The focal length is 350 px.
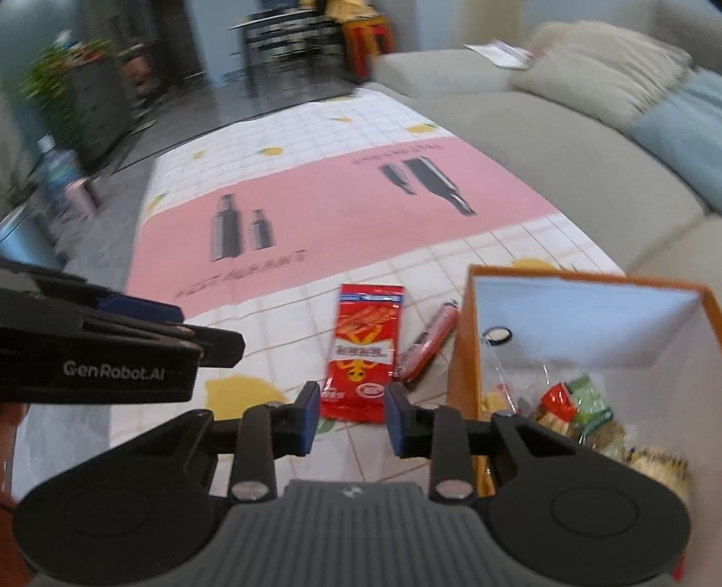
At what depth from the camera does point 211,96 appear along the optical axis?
311.6 centimetres

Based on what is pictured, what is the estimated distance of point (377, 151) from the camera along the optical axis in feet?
1.875

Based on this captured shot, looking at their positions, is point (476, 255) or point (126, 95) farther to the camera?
point (126, 95)

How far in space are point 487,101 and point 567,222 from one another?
0.540m

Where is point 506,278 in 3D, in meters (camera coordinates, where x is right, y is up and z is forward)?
(0.087, 0.009, 0.198)

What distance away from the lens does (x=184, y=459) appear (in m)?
0.060

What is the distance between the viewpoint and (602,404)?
20.4 centimetres

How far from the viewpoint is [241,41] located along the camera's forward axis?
2375 millimetres

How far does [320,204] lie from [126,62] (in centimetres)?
482.2

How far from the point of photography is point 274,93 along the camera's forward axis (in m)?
2.717

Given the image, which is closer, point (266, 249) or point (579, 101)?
point (266, 249)

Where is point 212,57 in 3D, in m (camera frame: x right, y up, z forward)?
(-1.914, 3.111, 3.491)

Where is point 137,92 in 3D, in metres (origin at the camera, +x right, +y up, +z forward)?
(-2.940, 2.722, 3.351)

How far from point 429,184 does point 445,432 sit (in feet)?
1.491

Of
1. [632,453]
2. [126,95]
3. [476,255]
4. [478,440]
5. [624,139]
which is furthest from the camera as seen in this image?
[126,95]

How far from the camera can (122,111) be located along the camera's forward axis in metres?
2.535

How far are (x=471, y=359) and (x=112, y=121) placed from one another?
3560 mm

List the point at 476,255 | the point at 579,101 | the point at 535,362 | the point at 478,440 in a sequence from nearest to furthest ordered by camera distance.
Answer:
the point at 478,440 < the point at 535,362 < the point at 476,255 < the point at 579,101

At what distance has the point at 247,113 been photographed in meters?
2.347

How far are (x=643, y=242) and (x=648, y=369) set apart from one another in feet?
0.789

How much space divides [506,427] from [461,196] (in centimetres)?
42.3

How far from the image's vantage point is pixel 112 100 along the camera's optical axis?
229.4 centimetres

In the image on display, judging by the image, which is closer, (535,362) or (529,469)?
(529,469)
